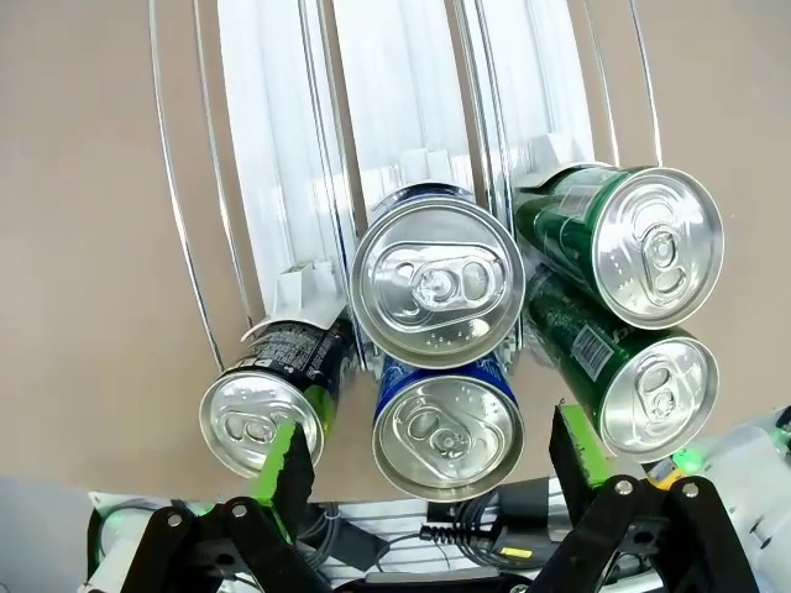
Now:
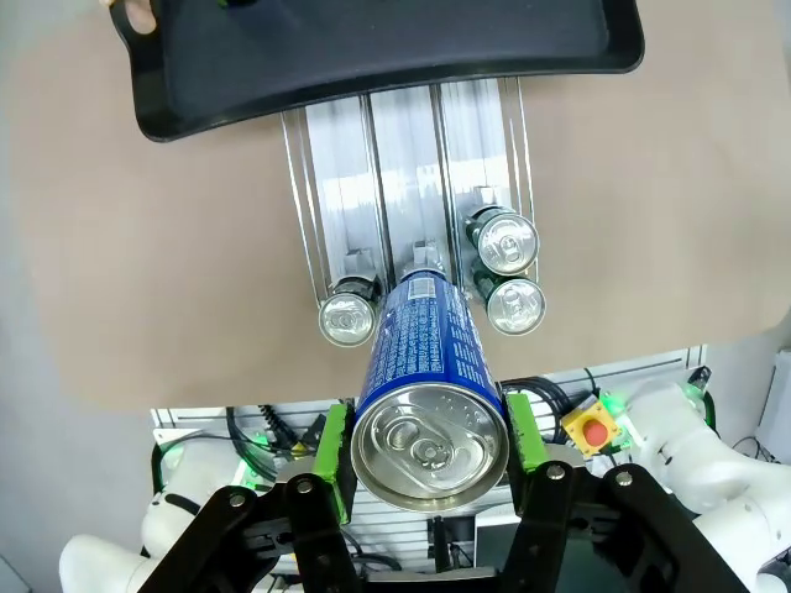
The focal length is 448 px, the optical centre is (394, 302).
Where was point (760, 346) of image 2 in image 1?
out of view
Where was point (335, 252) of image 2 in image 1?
[270, 270]
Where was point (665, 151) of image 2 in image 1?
out of view
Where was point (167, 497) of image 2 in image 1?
[93, 590]
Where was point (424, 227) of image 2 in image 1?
hidden
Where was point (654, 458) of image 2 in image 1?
[743, 536]
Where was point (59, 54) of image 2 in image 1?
out of view
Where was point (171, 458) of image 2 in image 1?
[113, 526]
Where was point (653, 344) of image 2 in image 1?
[774, 395]
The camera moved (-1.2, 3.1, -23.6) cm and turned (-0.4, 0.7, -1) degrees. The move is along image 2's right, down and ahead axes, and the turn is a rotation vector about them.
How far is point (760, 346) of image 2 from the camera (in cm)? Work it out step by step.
Same point in image 1: out of view, so can't triangulate
Depth by eye ≈ 146.6 cm
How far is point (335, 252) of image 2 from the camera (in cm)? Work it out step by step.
Same point in image 1: (270, 270)
Lens distortion: small
Without the rotation = (270, 270) rotated by (0.4, -0.7, 1) degrees = (265, 265)
Parallax in x = 265 - 335 = -70 px
Pixels from centre = 265 - 394 = -129 px
Depth = (focal length * move right - pixels from centre * move ahead) / parallax = (448 * (-1.2) - (-129) * (-23.6)) / (-70) = (-537.6 - 3044.4) / (-70) = -3582 / (-70) = 51.2 cm
